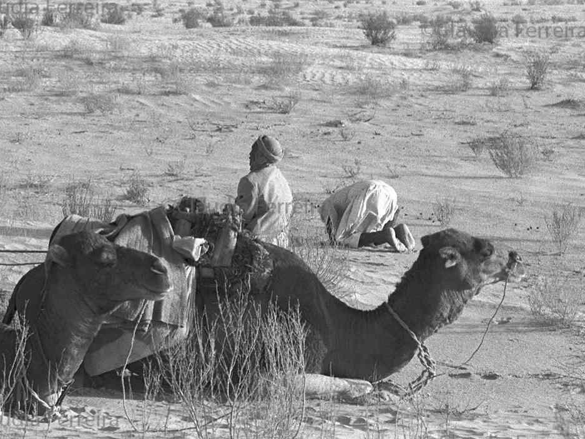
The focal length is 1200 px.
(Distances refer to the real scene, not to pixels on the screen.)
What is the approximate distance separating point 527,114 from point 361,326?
16.9 metres

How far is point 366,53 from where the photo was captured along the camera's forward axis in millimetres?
32043

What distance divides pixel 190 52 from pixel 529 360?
21.1m

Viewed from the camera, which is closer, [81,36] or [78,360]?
[78,360]

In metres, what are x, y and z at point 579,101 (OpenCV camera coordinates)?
(5.97, -2.45, 25.19)

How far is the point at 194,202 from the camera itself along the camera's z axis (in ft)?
25.7

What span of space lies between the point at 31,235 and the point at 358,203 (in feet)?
11.8

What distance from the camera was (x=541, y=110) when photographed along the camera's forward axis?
24.5m

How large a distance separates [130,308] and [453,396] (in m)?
2.60

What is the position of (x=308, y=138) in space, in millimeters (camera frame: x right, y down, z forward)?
(272, -1352, 20248)

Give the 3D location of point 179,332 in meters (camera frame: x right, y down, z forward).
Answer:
(-0.68, 0.68, 7.27)

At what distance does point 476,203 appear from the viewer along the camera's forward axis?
16.2 meters

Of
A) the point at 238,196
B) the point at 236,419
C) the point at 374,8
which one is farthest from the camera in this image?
the point at 374,8

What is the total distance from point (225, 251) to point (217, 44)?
24.3 m

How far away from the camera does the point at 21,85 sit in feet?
74.4

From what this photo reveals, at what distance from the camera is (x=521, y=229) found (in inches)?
585

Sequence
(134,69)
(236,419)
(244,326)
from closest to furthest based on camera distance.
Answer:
(236,419) < (244,326) < (134,69)

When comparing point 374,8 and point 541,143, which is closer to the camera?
point 541,143

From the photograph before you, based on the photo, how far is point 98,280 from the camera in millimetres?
6356

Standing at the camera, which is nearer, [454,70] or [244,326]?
[244,326]

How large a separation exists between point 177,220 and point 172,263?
424 millimetres

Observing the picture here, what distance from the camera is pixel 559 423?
6.53 m

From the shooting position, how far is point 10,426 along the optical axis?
623 centimetres
